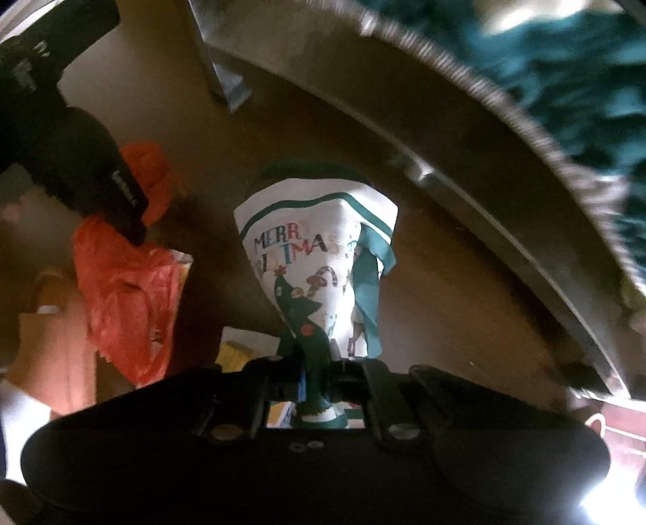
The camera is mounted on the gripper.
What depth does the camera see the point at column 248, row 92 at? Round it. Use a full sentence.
In camera coordinates, the point at column 248, row 92 has a depth of 0.28 m.
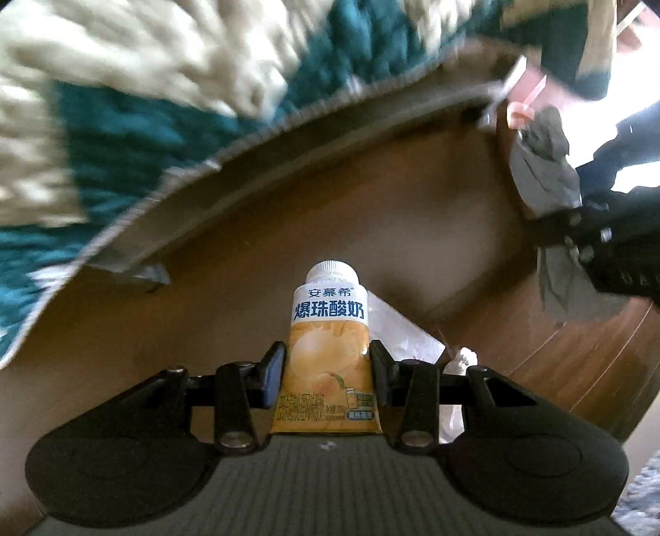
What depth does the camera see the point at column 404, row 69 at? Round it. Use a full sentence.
In camera coordinates, the point at column 404, row 69 has a depth of 0.20 m.
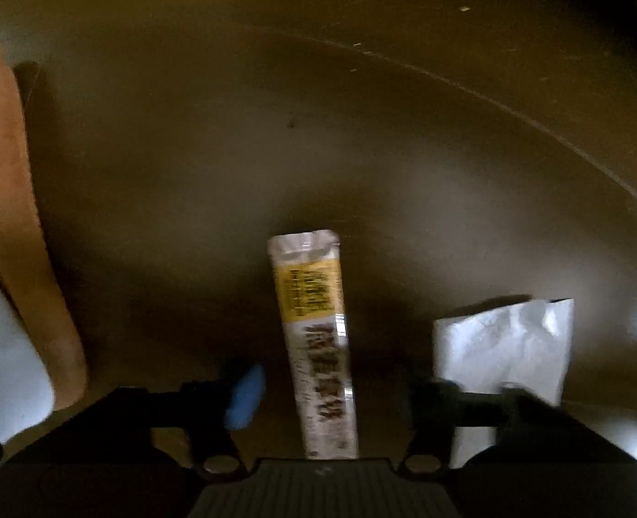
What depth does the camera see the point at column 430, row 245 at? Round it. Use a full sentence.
In camera coordinates, the point at column 430, row 245 has a depth of 0.13 m.
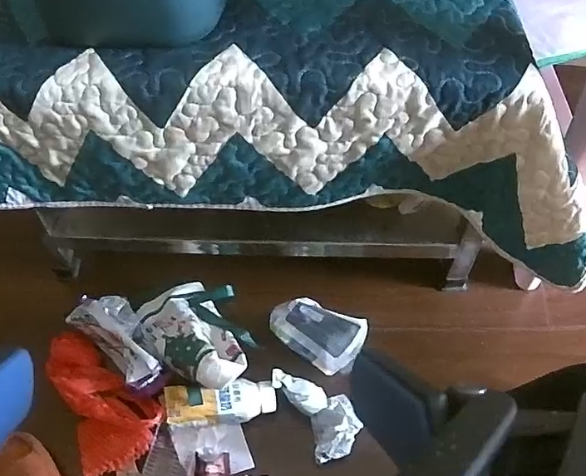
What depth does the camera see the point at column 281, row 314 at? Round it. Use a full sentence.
In camera coordinates, the point at column 281, row 314 has a depth of 0.78 m.
